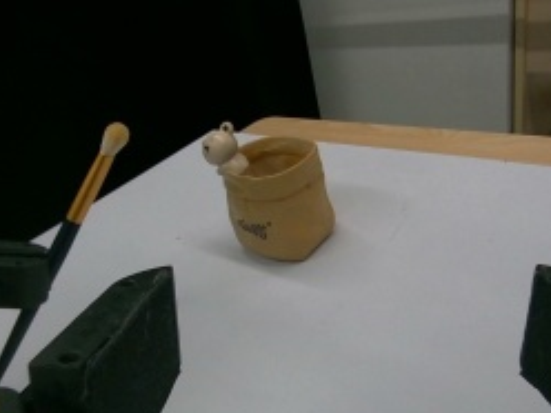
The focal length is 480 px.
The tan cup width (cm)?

7.5 centimeters

